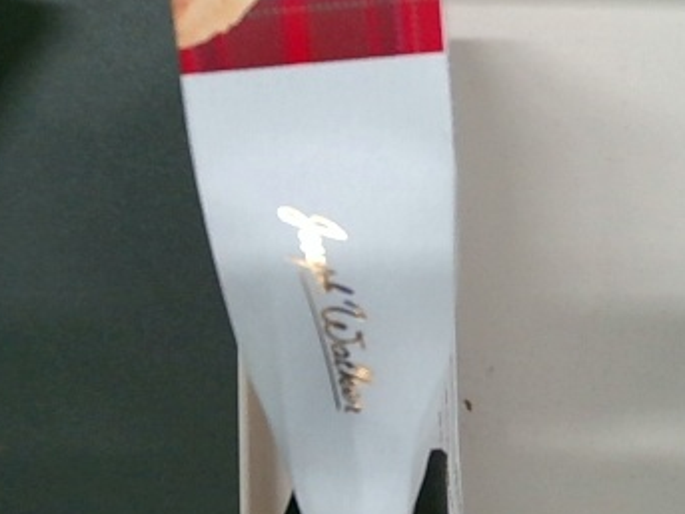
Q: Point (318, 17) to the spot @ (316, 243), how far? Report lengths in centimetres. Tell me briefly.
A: That's roughly 3.4 cm.
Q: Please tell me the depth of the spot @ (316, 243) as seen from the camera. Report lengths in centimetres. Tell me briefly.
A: 12.1 cm, roughly.
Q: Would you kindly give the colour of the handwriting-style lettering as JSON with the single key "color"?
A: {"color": "gold"}
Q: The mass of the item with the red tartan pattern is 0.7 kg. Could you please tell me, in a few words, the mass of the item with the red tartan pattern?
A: 0.7 kg
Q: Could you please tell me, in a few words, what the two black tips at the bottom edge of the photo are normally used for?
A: Gripping objects
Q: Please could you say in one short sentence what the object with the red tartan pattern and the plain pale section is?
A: It is a product package.
